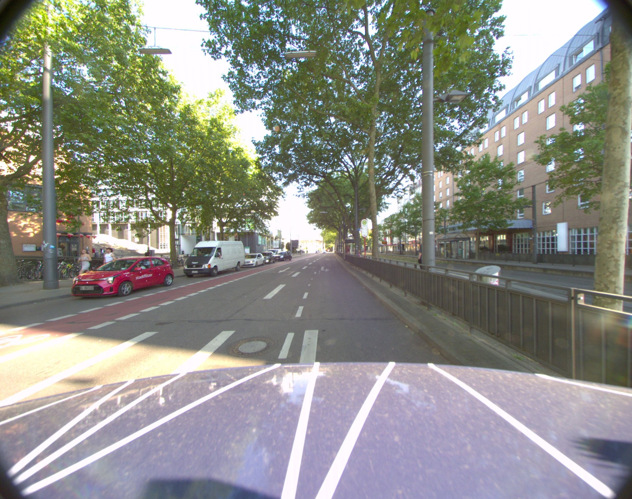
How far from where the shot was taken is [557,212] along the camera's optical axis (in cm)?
2797

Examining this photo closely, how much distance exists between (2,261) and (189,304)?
36.0ft

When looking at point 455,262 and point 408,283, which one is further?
point 455,262

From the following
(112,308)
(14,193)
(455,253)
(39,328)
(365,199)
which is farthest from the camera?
(455,253)

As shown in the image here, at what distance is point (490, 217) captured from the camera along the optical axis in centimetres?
2369

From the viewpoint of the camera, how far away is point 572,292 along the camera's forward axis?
834 cm

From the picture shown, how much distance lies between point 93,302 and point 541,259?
89.7 feet

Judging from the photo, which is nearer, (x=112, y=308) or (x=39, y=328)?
(x=39, y=328)

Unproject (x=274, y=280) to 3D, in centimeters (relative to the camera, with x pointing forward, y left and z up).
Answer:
(1298, 247, -164)

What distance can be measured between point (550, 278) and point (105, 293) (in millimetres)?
20425

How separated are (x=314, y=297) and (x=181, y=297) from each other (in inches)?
205

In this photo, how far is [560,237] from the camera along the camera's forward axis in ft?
90.6

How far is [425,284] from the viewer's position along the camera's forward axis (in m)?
5.04

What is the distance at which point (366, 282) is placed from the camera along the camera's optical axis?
10133 millimetres

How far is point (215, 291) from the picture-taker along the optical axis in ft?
31.7

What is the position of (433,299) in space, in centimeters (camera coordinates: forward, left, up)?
(460, -242, -98)

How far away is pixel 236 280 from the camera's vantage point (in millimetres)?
13205

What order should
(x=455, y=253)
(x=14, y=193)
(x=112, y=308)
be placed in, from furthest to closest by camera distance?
(x=455, y=253), (x=14, y=193), (x=112, y=308)

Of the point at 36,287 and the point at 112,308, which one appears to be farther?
the point at 36,287

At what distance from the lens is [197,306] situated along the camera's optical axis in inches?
281

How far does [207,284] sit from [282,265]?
42.6ft

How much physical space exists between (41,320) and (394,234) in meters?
56.5

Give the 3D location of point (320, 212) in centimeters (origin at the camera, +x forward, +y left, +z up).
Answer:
(4193, -63, 750)
